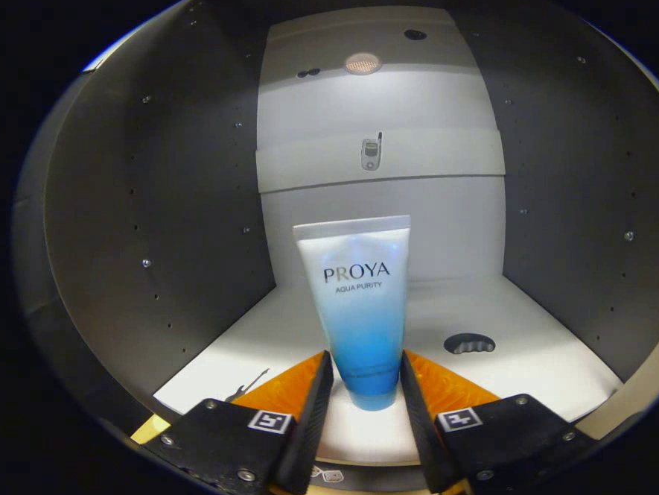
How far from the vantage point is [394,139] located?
10.73 inches

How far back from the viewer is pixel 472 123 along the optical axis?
0.241 meters

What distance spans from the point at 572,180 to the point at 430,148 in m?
0.184

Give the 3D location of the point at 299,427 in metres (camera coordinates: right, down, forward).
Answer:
(-0.015, 0.075, 0.066)

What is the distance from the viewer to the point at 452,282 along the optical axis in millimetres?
284

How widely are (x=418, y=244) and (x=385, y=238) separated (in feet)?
0.736

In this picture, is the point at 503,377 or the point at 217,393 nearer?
the point at 503,377

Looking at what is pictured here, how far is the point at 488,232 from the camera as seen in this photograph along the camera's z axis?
26.8cm

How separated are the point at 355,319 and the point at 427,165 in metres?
0.254

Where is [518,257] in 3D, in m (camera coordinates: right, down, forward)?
(0.225, 0.013, 0.229)

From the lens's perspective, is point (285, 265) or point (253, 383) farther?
point (285, 265)

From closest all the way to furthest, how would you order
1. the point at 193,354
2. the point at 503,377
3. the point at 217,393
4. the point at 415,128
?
the point at 503,377, the point at 217,393, the point at 193,354, the point at 415,128

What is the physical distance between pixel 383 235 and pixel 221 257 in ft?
0.715

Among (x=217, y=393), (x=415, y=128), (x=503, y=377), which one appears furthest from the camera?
(x=415, y=128)

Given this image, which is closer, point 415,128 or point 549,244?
point 549,244

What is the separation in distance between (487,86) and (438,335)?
0.374 m

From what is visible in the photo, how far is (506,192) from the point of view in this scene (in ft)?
0.804

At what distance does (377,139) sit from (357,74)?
5.28 inches

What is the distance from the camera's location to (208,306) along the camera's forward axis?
8.82 inches

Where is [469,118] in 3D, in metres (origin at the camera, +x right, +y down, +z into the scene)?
(0.175, -0.200, 0.240)

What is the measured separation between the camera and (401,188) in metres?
0.283

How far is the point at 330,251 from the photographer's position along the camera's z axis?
0.294ft

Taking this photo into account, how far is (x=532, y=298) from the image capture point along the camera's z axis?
0.194 metres
